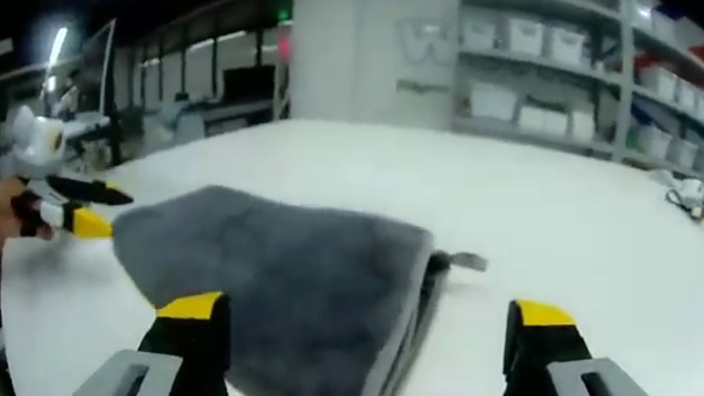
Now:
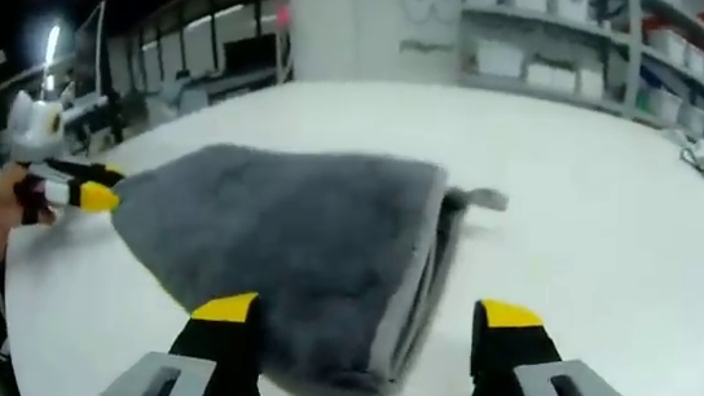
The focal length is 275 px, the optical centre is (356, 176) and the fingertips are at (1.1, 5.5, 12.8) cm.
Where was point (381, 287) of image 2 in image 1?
[370, 342]
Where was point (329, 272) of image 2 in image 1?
[325, 325]
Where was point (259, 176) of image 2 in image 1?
[260, 227]
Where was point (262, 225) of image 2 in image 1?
[263, 277]
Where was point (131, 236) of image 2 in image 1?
[132, 268]
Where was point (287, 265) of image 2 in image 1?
[288, 317]
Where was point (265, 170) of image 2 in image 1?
[266, 220]
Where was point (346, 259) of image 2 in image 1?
[340, 315]
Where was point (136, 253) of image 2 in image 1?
[138, 285]
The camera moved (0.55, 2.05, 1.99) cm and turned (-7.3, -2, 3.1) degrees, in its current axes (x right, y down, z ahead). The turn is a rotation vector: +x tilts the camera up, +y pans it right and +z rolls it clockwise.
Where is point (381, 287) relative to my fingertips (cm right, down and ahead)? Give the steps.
Match in image 1: (370, 342)
Lens distortion: too large to triangulate
Estimated depth ≈ 11.9 cm
Right of the camera ≈ 1.1 cm
Down from the camera ≈ 5.1 cm
From the fingertips = (right, down, depth) − fingertips = (1.1, 5.1, 11.9) − (1.1, 5.5, 12.8) = (0.0, -0.4, -0.9) cm
Between the fingers? yes
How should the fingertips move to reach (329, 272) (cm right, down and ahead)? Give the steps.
Match in image 1: (325, 325)
Lens distortion: large, but it mostly cancels out here
With the camera's turn undone = (325, 325) rotated by (7.3, 2, -3.1) degrees = (343, 283)
Parallax in x = 343 − 329 = 14 px
Pixels from centre = 343 − 356 = -13 px
Depth = (focal length × move right − pixels from centre × move ahead) ÷ parallax = (275 × 0.55 − (-13) × 1.99) ÷ 14 = (151.25 − (-25.87)) ÷ 14 = 177.12 ÷ 14 = 12.7 cm
Right of the camera ≈ -1.3 cm
Down from the camera ≈ 4.6 cm
From the fingertips = (right, down, depth) − fingertips = (-1.3, 4.6, 12.7) − (1.1, 5.5, 12.8) = (-2.4, -0.9, -0.1) cm
Between the fingers? maybe
